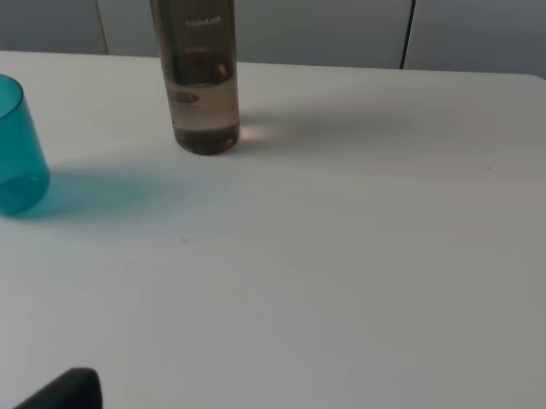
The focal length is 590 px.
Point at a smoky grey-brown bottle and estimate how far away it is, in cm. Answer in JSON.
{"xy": [198, 88], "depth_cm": 50.8}
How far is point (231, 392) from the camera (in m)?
0.391
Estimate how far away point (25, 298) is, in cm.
43.1
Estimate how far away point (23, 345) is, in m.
0.405
